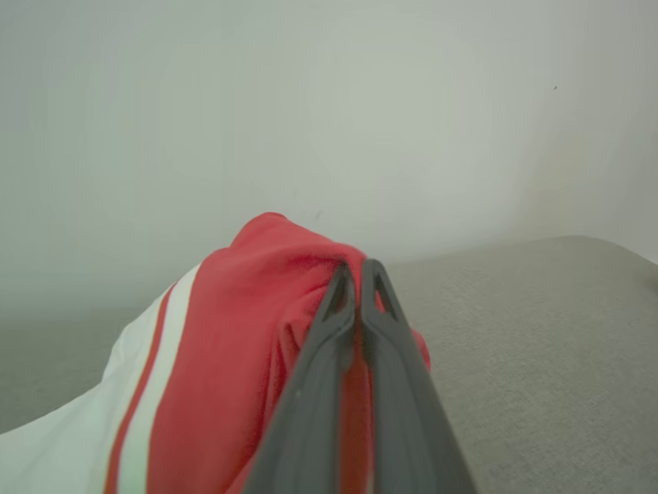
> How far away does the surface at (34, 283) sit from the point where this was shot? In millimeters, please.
approximately 390 millimeters
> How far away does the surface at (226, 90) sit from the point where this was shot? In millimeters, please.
approximately 373 millimeters
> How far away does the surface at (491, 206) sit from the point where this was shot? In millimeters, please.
approximately 587 millimeters
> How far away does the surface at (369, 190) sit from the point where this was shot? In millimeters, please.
approximately 489 millimeters
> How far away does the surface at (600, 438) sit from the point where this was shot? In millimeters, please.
approximately 209 millimeters
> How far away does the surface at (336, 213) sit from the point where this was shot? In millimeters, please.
approximately 488 millimeters
